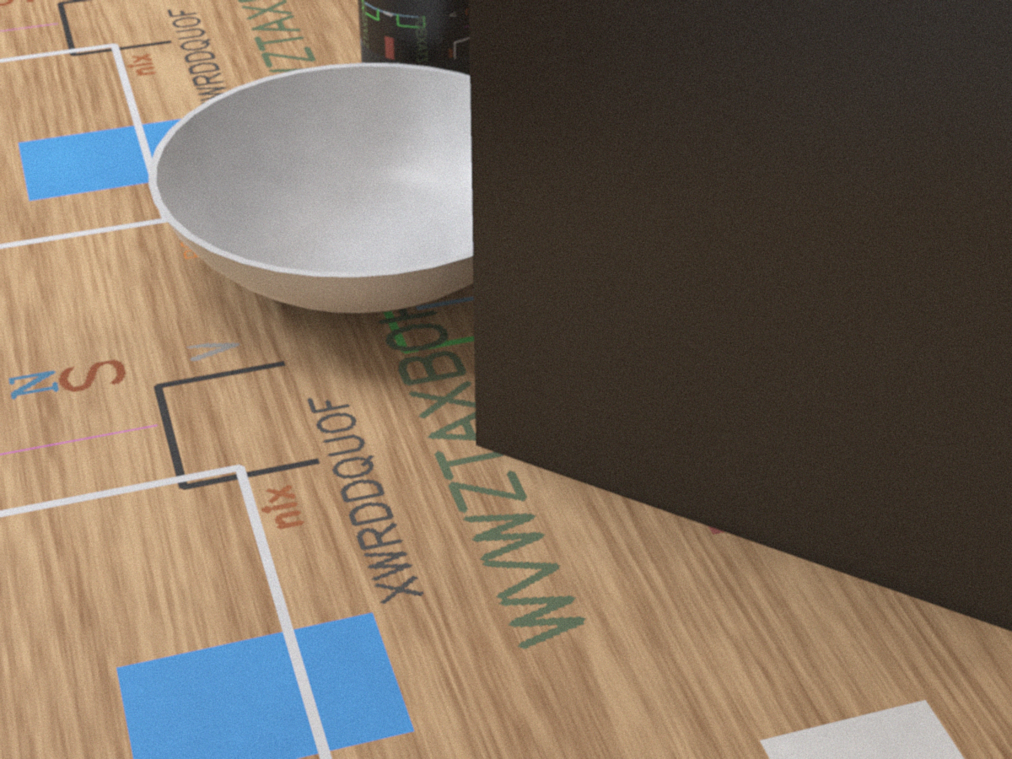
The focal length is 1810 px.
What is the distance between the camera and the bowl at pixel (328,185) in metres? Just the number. 0.783
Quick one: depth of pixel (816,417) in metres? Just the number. 0.569
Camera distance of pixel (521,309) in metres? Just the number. 0.606
